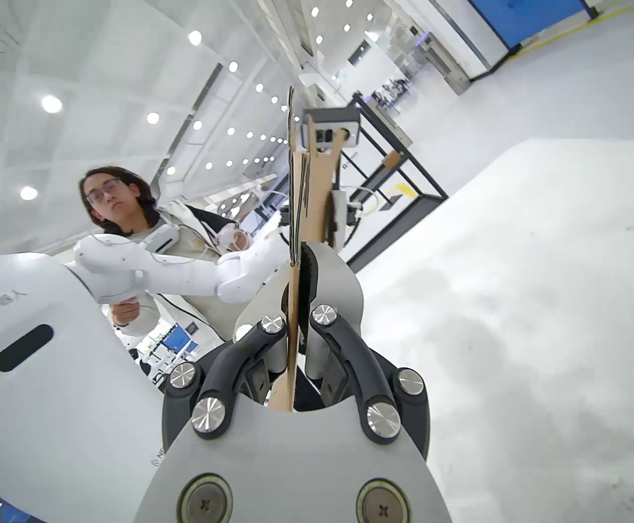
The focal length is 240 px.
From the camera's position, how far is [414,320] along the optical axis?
40.3 centimetres

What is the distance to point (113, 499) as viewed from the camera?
0.270m

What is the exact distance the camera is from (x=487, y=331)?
0.286 m

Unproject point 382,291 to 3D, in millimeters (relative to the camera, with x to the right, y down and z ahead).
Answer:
(183, 77, 550)

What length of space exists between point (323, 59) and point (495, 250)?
6.187 meters

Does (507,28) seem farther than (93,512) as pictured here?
Yes

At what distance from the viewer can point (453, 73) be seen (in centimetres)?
339.0

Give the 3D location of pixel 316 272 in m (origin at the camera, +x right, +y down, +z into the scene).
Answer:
(0.006, 0.007, 0.108)

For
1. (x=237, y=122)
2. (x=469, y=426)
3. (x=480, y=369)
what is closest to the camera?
(x=469, y=426)

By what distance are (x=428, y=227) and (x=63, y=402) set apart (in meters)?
0.716

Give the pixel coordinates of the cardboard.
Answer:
[299, 197]

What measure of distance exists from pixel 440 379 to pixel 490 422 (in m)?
0.077

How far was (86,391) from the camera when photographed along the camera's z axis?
301 millimetres

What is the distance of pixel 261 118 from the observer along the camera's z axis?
5.380 metres

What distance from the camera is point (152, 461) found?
312 mm

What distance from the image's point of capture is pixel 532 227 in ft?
1.077

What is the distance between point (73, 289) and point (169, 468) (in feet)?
1.422

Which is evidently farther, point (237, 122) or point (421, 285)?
point (237, 122)
